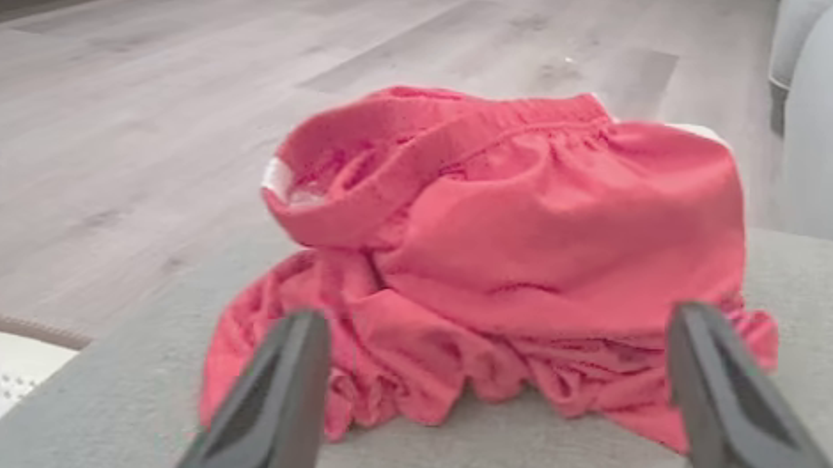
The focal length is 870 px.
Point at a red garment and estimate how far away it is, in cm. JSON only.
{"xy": [514, 226], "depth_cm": 29.9}
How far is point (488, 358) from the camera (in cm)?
31.2
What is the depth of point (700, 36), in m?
2.799
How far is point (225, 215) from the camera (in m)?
1.294
